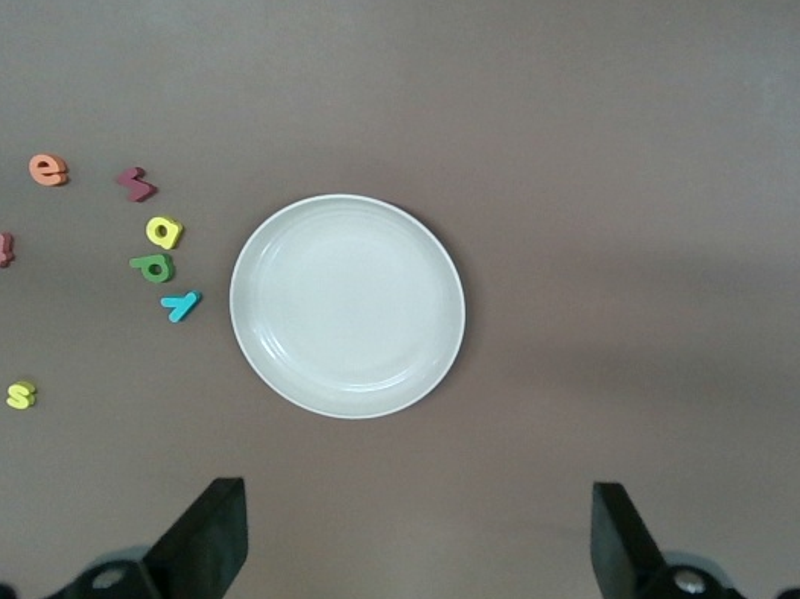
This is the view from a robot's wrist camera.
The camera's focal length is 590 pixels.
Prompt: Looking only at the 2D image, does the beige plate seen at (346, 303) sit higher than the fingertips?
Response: Yes.

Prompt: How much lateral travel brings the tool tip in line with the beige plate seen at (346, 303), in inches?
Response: 3.5 inches to the left, more or less.

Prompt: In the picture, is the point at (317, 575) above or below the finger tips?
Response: In the picture, the point at (317, 575) is below the finger tips.

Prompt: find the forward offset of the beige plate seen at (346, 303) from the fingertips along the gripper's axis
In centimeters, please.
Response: 35.5 centimeters forward.

